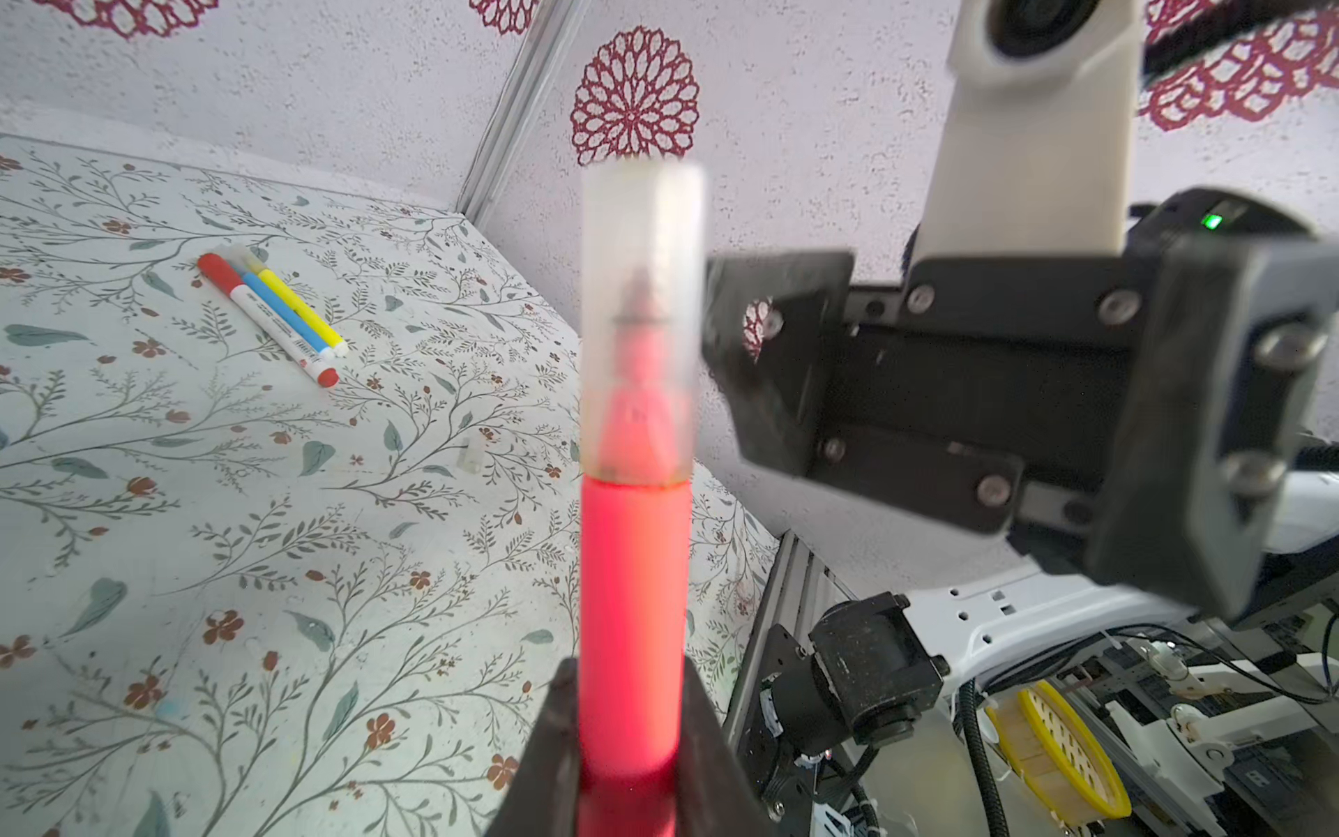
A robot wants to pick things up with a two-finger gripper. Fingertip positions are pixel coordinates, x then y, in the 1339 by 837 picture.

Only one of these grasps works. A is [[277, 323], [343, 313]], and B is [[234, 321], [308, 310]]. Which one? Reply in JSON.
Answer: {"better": "B", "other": "finger_hits_object"}

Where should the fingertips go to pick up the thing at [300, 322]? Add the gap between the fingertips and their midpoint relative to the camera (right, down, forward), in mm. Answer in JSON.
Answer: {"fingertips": [[228, 333], [349, 336]], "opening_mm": 89, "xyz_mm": [-285, -62, 400]}

